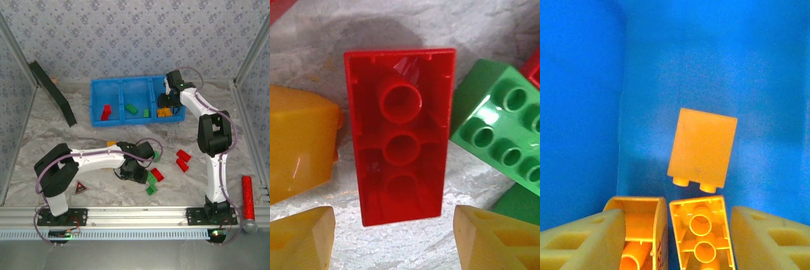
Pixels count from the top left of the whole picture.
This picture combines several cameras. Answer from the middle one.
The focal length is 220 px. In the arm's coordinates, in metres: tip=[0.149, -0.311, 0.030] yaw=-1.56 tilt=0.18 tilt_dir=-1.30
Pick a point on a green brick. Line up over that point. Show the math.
Green brick: at (511, 141)
Spot straight below the gripper: (393, 218)
Error right in the picture: about 0.044 m
Error up in the picture: about 0.034 m
Picture right, in the arm's axes = (cos(yaw), sin(yaw)) = (cos(-1.56), sin(-1.56)) = (0.011, -1.000)
Picture up, in the arm's axes = (-sin(yaw), cos(yaw)) = (1.000, 0.011)
Move = error right * picture right + error up * picture up = 0.044 * (0.011, -1.000) + 0.034 * (1.000, 0.011) = (0.034, -0.044) m
Goal = tip + move = (0.149, -0.311) + (0.034, -0.044) = (0.183, -0.355) m
Length of the move = sqrt(0.034^2 + (-0.044)^2) = 0.056 m
Lined up before the move (within 0.02 m)? 0.056 >= 0.02, so no
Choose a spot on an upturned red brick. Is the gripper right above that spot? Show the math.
Upturned red brick: at (399, 143)
Spot straight below the gripper: (393, 218)
Error right in the picture: about 0.001 m
Error up in the picture: about 0.036 m
Picture right, in the arm's axes = (cos(yaw), sin(yaw)) = (cos(-1.56), sin(-1.56)) = (0.011, -1.000)
Picture up, in the arm's axes = (-sin(yaw), cos(yaw)) = (1.000, 0.011)
Move = error right * picture right + error up * picture up = 0.001 * (0.011, -1.000) + 0.036 * (1.000, 0.011) = (0.036, -0.001) m
Goal = tip + move = (0.149, -0.311) + (0.036, -0.001) = (0.185, -0.312) m
Length of the move = sqrt(0.036^2 + (-0.001)^2) = 0.036 m
Lined up (within 0.02 m)? 0.036 >= 0.02, so no
